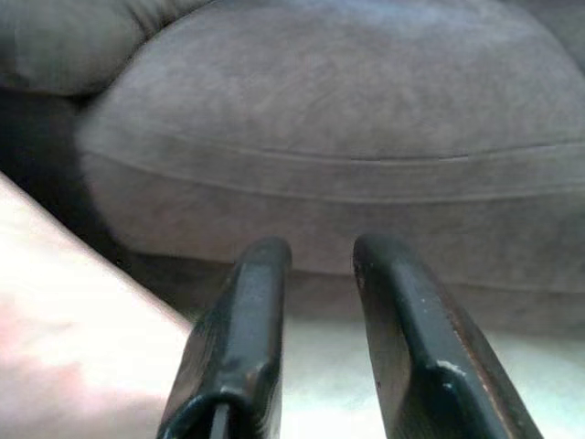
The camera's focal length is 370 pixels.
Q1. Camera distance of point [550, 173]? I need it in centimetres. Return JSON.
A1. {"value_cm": 32.6}

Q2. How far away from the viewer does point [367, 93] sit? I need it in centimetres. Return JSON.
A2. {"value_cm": 33.6}

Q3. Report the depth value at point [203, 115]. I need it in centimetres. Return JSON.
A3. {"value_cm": 33.9}

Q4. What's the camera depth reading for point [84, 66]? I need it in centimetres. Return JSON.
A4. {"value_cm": 32.4}

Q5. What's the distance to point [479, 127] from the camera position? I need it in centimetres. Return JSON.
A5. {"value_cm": 32.7}

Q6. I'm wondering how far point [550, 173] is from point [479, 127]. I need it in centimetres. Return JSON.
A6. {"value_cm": 7.6}

